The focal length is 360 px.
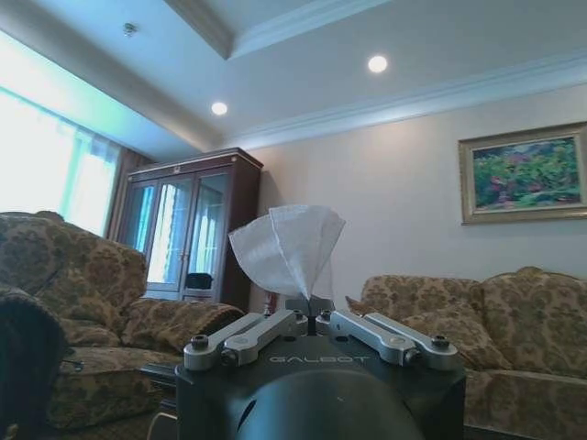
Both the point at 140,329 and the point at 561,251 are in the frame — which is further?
the point at 561,251

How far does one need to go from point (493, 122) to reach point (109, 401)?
285.8 centimetres

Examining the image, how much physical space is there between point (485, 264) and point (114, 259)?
230.0 centimetres

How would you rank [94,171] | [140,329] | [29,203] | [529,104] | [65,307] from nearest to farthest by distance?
[65,307]
[140,329]
[529,104]
[29,203]
[94,171]

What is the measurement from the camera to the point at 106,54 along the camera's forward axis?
9.203 feet

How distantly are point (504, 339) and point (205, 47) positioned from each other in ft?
8.997

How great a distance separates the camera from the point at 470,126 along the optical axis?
8.802ft

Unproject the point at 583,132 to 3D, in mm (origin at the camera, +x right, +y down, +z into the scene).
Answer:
(1906, -584, 2294)

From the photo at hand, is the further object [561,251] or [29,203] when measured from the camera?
[29,203]

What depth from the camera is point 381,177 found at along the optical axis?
2934mm

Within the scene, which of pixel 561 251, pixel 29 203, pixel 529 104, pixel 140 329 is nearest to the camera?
pixel 140 329

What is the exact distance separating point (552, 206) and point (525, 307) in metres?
0.757

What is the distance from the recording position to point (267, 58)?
8.872 feet

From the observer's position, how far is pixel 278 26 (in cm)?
250.4

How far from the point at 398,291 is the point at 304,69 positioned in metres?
1.818

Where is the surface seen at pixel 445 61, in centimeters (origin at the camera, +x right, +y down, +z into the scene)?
(114.3, -117.6, 259.7)

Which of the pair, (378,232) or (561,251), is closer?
(561,251)

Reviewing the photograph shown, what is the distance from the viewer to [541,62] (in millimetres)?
2505

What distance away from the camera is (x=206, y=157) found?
3363 mm

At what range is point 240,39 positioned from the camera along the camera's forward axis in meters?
2.670

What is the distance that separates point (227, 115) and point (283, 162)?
29.39 inches

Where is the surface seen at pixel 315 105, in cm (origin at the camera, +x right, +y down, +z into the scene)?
(24.0, -106.8, 327.3)

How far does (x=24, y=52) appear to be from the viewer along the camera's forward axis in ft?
8.266
